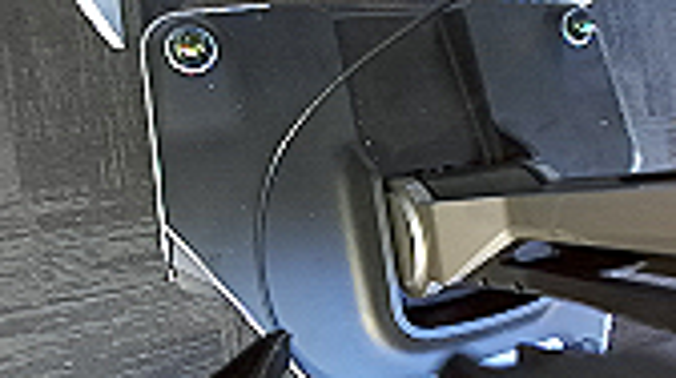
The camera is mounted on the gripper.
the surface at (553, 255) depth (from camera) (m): 0.284
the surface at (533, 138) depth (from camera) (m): 0.498
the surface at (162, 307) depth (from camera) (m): 0.635
